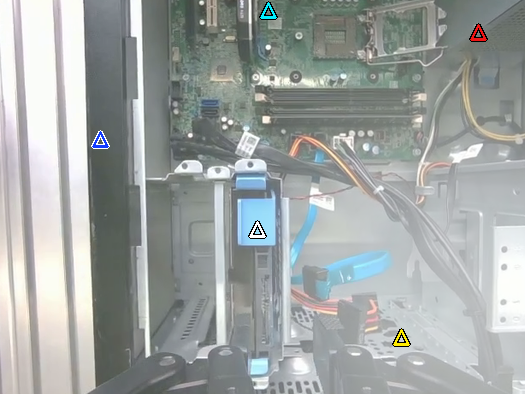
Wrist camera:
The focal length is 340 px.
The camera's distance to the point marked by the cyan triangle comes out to 324 mm.
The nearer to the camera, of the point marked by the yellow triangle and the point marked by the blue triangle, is the point marked by the blue triangle.
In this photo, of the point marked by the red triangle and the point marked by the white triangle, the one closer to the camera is the point marked by the white triangle.
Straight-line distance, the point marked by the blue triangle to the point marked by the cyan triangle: 233 mm.
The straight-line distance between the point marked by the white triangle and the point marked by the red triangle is 239 mm.
